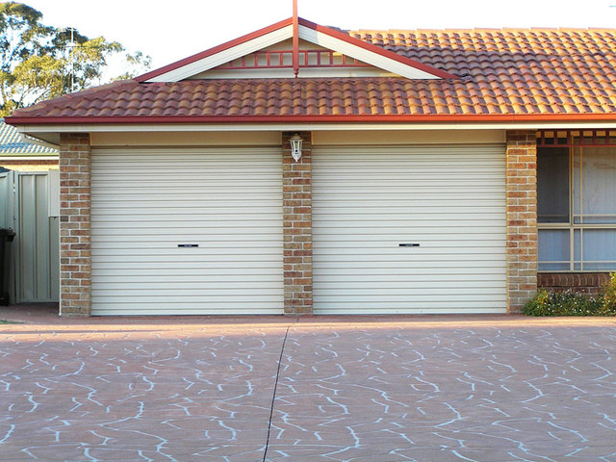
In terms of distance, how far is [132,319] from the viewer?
43.0 feet

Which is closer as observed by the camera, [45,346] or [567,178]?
[45,346]

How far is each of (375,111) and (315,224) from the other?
6.74 feet

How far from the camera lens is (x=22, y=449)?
5754 millimetres

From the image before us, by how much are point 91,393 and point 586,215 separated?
9676mm

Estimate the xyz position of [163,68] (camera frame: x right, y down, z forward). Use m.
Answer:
(-2.43, -2.72, 13.96)

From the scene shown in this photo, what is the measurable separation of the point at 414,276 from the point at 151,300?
13.9 ft

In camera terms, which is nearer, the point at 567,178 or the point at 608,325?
the point at 608,325

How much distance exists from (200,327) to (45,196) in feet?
18.5

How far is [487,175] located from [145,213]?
217 inches

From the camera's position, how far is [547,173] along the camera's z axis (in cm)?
1424

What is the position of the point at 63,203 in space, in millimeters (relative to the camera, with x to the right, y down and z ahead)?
(-3846, -431, 13062)

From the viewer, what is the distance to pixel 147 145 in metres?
13.3

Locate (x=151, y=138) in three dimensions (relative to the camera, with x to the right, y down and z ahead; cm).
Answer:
(-249, -148, 1325)

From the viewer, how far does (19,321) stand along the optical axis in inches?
489

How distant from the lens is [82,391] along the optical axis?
7.59m

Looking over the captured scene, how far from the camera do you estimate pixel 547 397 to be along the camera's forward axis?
7.31 metres

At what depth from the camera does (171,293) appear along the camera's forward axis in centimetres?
1333

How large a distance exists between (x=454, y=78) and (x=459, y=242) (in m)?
2.77

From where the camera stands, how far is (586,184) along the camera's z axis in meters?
14.2

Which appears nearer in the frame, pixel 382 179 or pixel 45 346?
pixel 45 346
